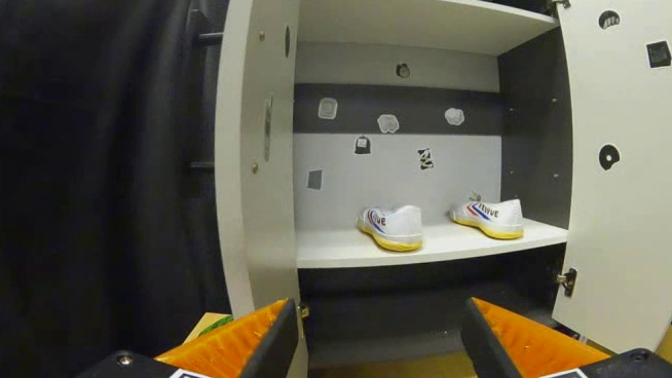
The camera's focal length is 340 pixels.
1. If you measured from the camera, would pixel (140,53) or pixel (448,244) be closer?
Pixel (448,244)
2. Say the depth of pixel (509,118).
700 millimeters
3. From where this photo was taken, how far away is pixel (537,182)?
596 millimeters
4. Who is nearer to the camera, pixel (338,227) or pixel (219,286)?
Pixel (338,227)
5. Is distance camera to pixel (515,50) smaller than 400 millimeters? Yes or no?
No
